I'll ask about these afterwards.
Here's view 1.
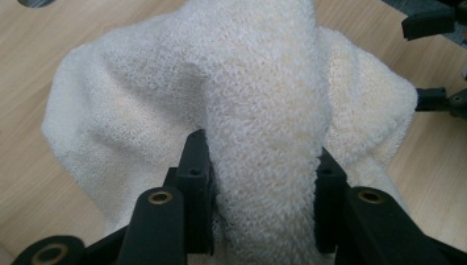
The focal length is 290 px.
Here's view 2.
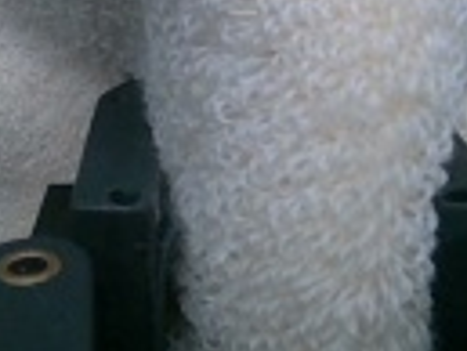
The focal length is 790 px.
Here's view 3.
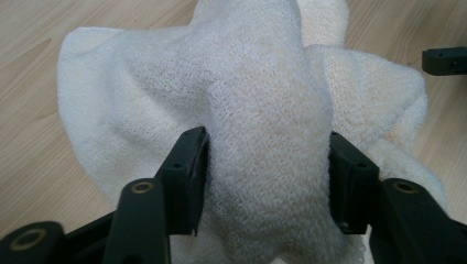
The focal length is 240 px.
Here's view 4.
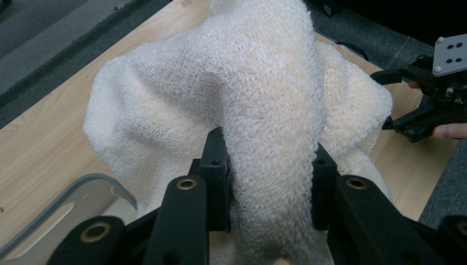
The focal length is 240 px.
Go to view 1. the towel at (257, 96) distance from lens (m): 0.081
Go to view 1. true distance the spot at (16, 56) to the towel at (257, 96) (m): 0.313
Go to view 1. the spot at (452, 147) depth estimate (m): 0.297
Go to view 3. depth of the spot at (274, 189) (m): 0.080
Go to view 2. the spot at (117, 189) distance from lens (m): 0.081
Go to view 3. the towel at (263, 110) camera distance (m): 0.083
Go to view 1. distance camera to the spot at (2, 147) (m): 0.250
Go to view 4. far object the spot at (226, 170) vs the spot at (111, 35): spot at (111, 35)
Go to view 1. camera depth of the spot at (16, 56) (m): 0.282
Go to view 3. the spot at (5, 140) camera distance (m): 0.187
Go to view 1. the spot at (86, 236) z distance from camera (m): 0.234
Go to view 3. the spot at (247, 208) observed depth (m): 0.081
